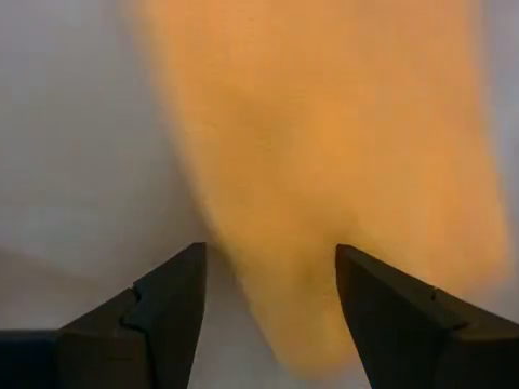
Question: Along the gripper frame's vertical axis, how far is the yellow towel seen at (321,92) from where the gripper points in cm?
Answer: up by 4.9

Question: quick check: the yellow towel left or right of the tool tip
Answer: right

Question: what depth is the yellow towel at
(Unit: cm) Number only.
Answer: 11.5

